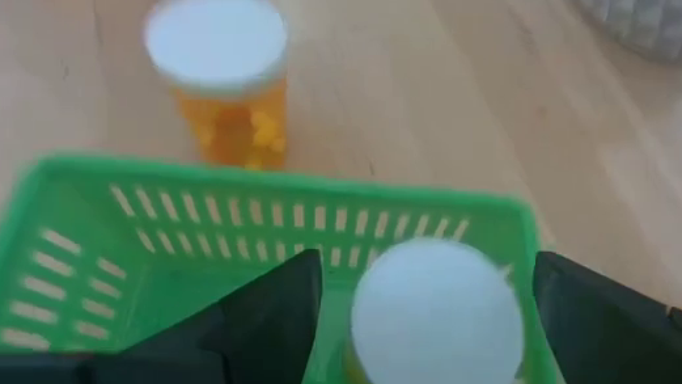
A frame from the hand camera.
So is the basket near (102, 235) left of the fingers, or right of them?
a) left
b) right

a

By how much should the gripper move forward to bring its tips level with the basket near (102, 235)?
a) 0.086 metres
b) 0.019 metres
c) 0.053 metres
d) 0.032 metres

d

